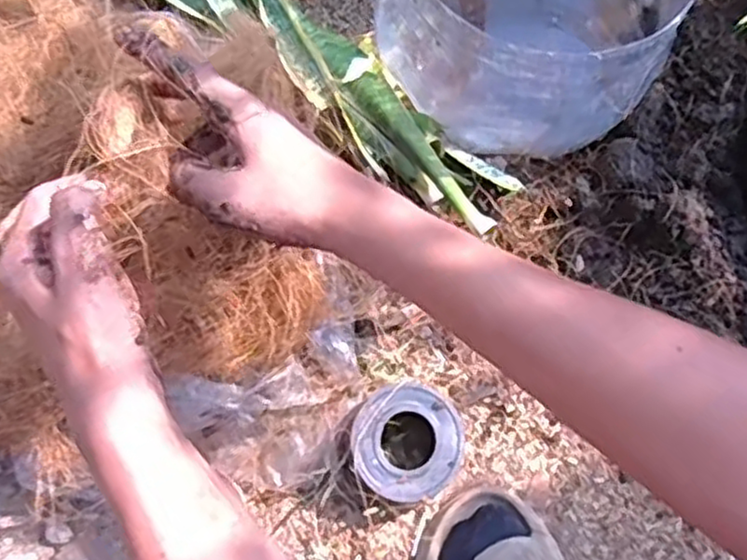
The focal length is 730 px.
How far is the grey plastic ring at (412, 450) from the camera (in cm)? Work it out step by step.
Endpoints: (406, 381), (406, 504)
True size ≈ 9.4 cm
Apparent size = 504 - 381 = 123 px
Distance = focal length · true size / apparent size = 730 · 9.4 / 123 = 55.8 cm
